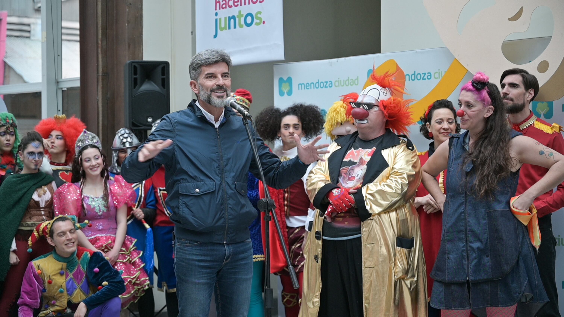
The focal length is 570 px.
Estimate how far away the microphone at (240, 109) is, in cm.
276.2
